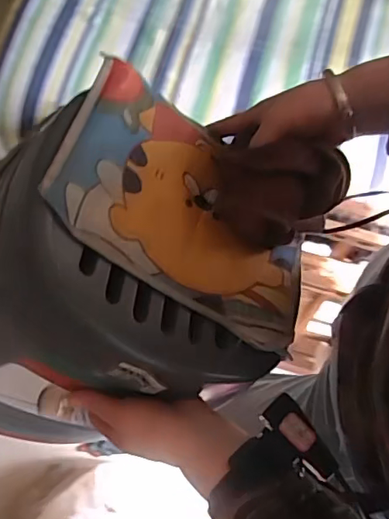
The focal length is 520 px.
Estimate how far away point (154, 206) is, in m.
0.427
